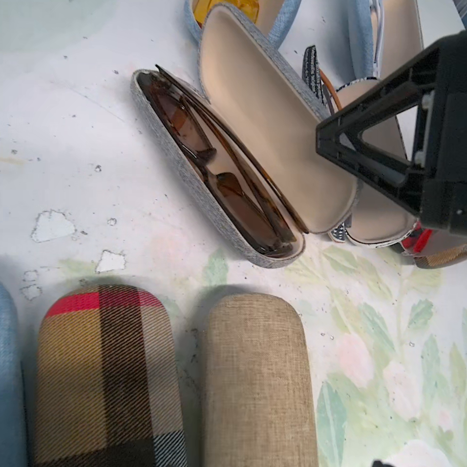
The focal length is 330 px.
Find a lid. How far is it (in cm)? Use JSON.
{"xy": [250, 81], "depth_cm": 21.7}
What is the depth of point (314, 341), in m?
0.241
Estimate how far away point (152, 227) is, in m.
0.211
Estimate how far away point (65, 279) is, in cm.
18.1
